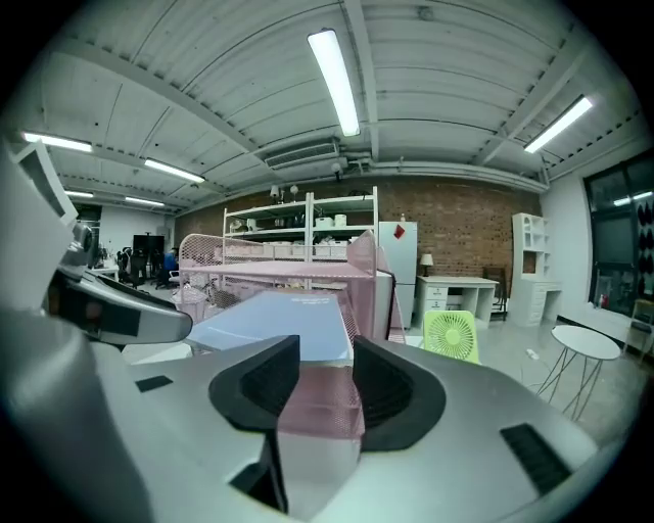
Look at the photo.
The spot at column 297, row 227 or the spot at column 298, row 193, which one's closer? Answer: That would be the spot at column 297, row 227.
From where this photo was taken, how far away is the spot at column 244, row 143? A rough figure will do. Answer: 1.9 m.
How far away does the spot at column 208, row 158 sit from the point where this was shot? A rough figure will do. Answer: Around 2.2 m.
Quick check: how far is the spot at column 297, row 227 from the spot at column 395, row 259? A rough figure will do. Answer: approx 1.6 m
